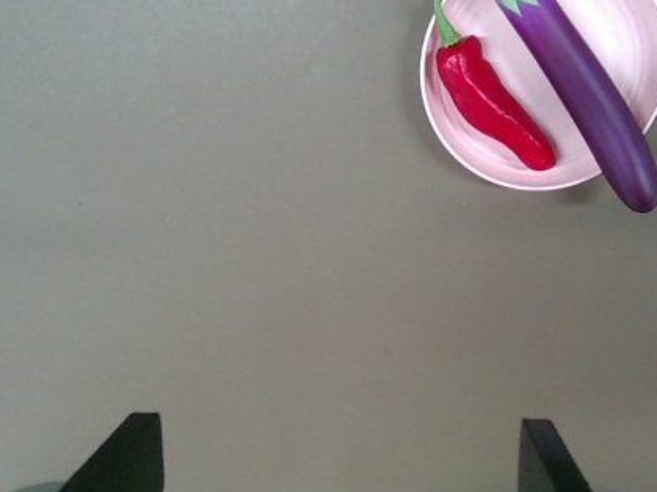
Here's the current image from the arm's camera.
[request] What is the forward (approach-axis) distance from the jaw tips to the pink plate at (x=623, y=13) in cm? Number only.
[reply] 34.0
[request] In the left-right direction, how far is the pink plate at (x=623, y=13) from the fingers in cm? Number only. Use signs: + is right.
[reply] 20.5
